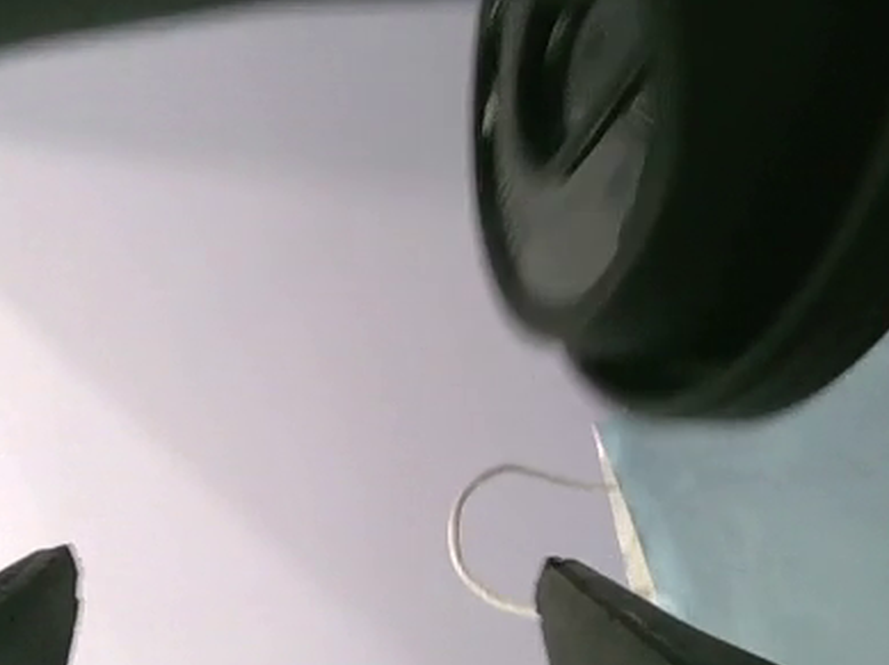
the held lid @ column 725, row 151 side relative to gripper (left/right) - right
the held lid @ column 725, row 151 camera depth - 7.5cm
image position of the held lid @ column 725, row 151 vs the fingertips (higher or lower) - higher
